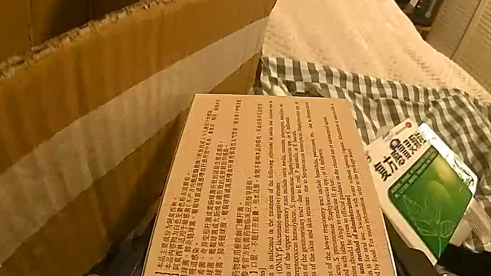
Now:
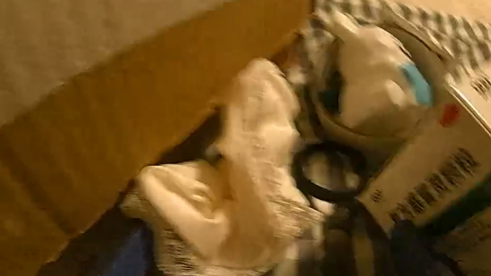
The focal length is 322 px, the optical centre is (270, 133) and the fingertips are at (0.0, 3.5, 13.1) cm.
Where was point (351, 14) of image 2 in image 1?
[284, 75]
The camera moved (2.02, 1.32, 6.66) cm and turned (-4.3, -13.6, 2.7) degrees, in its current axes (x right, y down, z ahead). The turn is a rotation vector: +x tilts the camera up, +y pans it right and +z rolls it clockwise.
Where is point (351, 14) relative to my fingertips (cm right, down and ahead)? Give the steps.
In image 1: (284, 75)
Lens distortion: too large to triangulate
Depth by eye ≈ 25.0 cm
Right of the camera ≈ 6.8 cm
Down from the camera ≈ -9.9 cm
From the fingertips = (right, down, depth) − fingertips = (6.8, -9.9, 25.0) − (0.0, 3.5, 13.1) = (6.8, -13.4, 11.9) cm
Between the fingers? no
